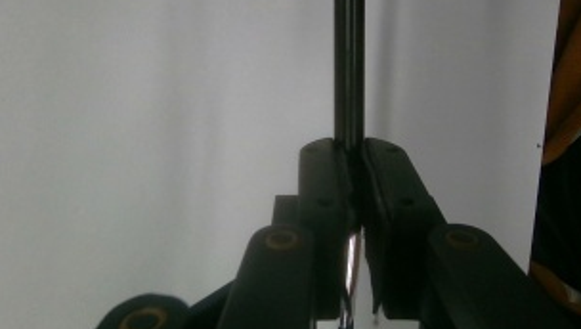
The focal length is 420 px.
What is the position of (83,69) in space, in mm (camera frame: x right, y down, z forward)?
(-103, -47, 209)

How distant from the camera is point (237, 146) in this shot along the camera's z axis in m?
0.205

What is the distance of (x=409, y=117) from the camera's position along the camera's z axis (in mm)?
205

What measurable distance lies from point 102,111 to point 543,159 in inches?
9.77

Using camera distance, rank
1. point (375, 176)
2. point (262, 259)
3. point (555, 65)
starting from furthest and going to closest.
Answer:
point (555, 65) > point (375, 176) > point (262, 259)

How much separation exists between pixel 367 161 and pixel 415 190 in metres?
0.016

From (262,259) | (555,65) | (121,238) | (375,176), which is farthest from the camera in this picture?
(555,65)

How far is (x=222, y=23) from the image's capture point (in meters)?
0.210

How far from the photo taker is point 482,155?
0.664 ft

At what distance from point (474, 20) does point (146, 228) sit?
196 mm

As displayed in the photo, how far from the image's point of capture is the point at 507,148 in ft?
0.664

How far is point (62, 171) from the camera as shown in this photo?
0.206 m

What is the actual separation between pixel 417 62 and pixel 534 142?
71 mm

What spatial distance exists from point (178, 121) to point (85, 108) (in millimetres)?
47

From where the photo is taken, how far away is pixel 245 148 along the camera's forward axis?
8.08 inches

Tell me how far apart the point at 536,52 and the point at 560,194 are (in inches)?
4.00

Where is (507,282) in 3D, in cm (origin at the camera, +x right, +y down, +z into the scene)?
(3.2, 1.7, 6.0)

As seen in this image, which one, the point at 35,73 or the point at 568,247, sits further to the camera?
the point at 568,247

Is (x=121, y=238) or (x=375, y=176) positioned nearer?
(x=375, y=176)

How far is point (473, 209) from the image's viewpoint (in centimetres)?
20.1

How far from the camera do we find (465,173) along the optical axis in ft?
0.663

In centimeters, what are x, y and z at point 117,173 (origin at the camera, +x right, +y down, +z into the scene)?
(-8.4, 0.4, 20.6)
